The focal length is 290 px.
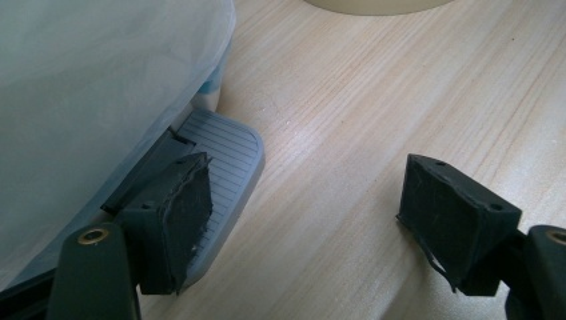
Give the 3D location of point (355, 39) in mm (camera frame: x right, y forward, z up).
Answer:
(41, 164, 69)

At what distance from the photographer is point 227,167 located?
0.122 m

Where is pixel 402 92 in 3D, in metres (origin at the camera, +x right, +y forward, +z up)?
(0.057, 0.137, 0.032)

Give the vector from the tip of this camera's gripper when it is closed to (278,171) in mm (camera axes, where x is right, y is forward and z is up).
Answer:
(-12, 13, 3)

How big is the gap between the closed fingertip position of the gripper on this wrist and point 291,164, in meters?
0.015

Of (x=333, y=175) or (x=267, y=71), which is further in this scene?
(x=267, y=71)

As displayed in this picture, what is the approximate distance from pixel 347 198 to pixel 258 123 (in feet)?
0.185

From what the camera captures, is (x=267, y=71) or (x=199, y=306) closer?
(x=199, y=306)

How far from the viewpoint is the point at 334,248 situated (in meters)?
0.108

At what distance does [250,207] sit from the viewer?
4.76 inches

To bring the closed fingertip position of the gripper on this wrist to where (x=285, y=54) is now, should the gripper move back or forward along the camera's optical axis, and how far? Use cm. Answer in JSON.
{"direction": "forward", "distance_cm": 5.4}

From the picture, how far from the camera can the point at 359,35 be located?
0.165 m

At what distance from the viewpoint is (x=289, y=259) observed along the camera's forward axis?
109 mm

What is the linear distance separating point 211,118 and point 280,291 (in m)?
0.080

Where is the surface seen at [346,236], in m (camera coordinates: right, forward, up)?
(0.024, 0.110, -0.029)

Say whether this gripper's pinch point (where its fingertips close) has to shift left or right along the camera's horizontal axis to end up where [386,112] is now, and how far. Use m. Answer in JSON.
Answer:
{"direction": "right", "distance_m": 0.038}

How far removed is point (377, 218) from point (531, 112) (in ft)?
0.265

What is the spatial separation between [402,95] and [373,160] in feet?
0.127

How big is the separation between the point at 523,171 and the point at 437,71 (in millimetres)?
59

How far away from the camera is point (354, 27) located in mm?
170

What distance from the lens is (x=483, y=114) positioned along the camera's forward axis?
12.4 cm

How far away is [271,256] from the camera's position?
0.360 ft

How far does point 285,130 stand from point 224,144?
0.029 metres

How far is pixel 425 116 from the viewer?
0.421ft
